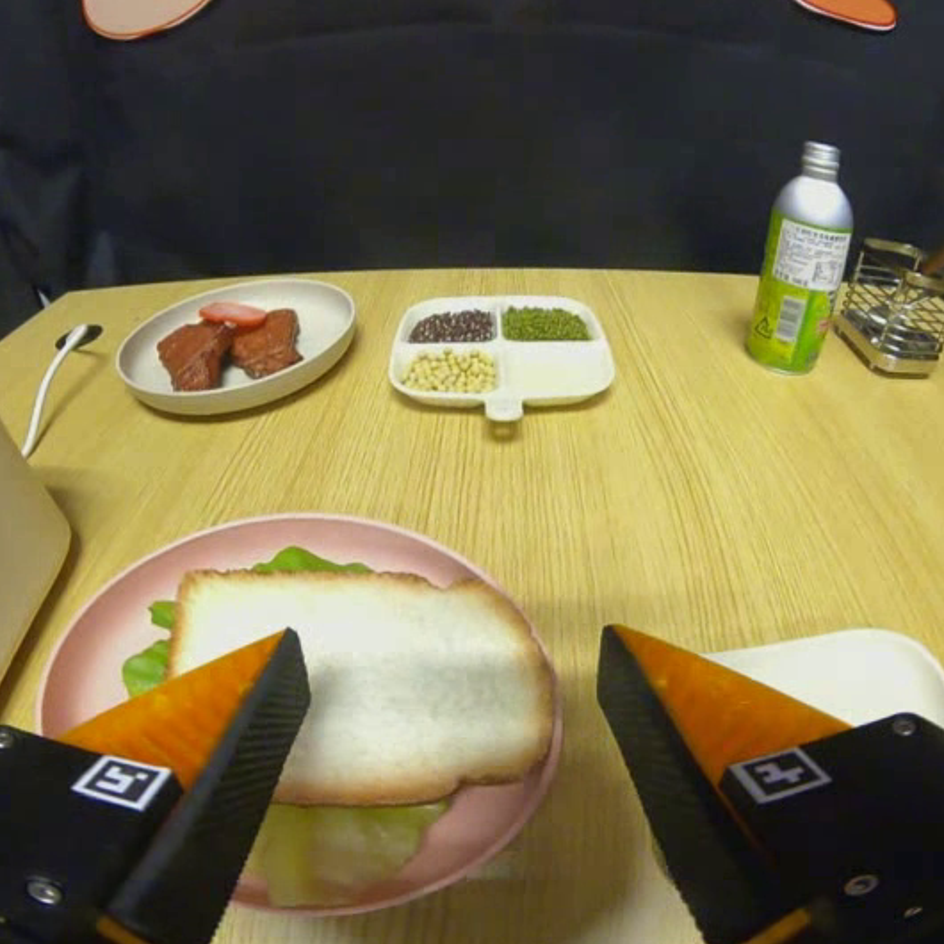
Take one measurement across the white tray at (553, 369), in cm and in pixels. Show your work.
True span ≈ 16.9 cm
Edge pixels: (390, 358), (611, 358)
Span in pixels = 611 - 390 = 221 px
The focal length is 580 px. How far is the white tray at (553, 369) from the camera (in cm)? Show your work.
Depth = focal length × true span / span in pixels = 580 × 16.9 / 221 = 44.4 cm
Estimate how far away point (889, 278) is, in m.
0.387
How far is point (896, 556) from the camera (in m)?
0.241
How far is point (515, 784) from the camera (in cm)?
15.1
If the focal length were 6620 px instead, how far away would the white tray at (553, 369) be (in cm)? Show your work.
Depth = focal length × true span / span in pixels = 6620 × 16.9 / 221 = 506.2 cm
